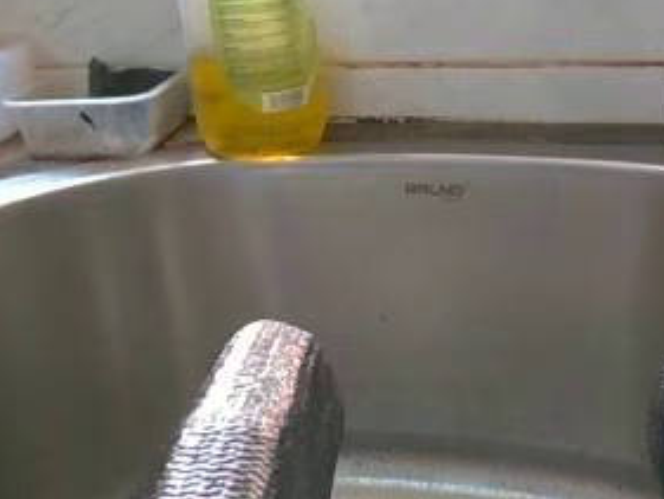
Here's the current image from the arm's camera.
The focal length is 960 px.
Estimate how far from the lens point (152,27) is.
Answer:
roughly 571 mm
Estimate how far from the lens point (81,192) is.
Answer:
roughly 488 mm
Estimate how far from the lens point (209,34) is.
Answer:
roughly 489 mm
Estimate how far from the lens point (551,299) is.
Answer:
roughly 470 mm
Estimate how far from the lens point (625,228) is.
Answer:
roughly 443 mm
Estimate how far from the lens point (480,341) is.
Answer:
roughly 493 mm
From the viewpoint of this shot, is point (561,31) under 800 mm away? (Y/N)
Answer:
Y
